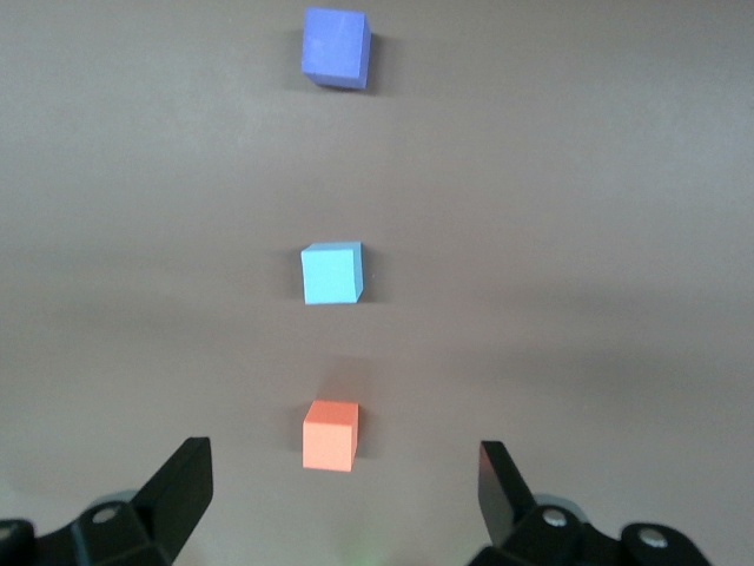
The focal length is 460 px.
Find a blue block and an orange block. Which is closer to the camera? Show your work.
Blue block: at (336, 34), depth ≈ 44.7 cm
Orange block: at (331, 423), depth ≈ 55.9 cm
Depths: 44.7 < 55.9
Closer: blue block
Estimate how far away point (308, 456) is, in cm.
56.5
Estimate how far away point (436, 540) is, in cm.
64.7
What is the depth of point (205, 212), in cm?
56.0
